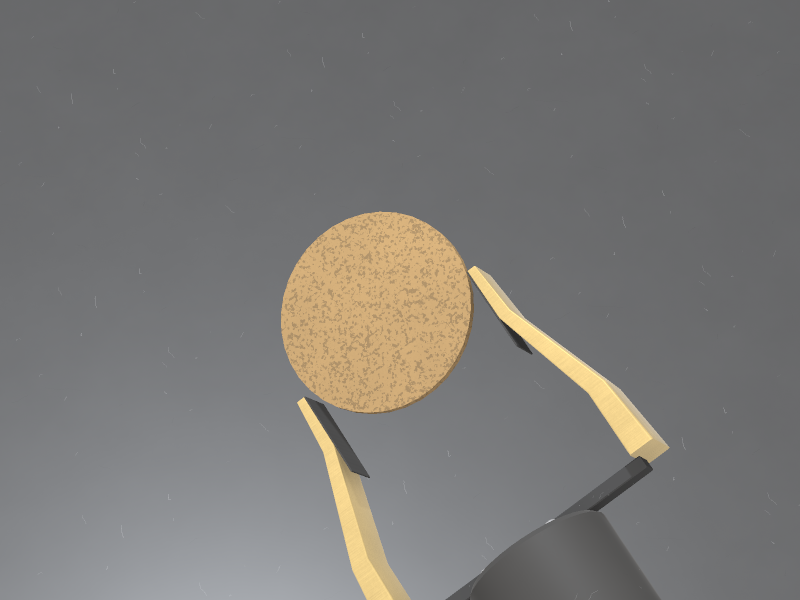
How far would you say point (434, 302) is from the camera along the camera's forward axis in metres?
1.13

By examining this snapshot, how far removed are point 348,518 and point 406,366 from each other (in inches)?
2.82

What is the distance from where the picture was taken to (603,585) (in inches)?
41.51

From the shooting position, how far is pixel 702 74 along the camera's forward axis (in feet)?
7.26

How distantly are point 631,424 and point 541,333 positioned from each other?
58 millimetres

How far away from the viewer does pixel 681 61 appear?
7.289 feet

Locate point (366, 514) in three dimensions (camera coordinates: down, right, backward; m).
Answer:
(0.094, -0.015, -1.130)

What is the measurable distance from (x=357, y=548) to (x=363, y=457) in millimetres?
888

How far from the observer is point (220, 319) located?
2080 mm

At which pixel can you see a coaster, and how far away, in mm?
(377, 312), 1142 mm

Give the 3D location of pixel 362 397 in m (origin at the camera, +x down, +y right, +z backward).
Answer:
(0.043, -0.016, -1.136)

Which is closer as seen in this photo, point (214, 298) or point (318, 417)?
point (318, 417)

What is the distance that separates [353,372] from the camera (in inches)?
44.88

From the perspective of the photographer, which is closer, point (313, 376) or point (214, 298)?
point (313, 376)

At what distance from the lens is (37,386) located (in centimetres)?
204.8

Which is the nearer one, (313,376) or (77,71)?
(313,376)

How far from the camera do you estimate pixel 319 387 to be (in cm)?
114.5

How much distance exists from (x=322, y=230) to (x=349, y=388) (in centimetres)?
99.5
